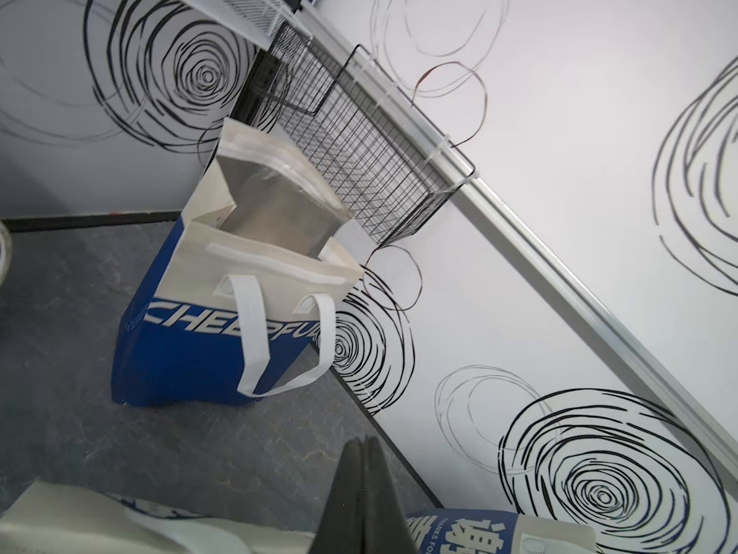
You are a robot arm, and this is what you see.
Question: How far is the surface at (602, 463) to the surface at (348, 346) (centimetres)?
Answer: 47

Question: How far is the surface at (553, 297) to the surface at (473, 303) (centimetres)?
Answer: 12

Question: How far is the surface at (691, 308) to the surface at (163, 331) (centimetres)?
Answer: 63

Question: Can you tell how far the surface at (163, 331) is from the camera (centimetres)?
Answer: 29

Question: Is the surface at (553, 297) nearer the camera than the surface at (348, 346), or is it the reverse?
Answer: surface at (553, 297)

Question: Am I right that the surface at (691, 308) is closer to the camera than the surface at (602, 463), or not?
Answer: yes

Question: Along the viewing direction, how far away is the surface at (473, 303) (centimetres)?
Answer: 54

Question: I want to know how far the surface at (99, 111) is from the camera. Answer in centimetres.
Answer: 43

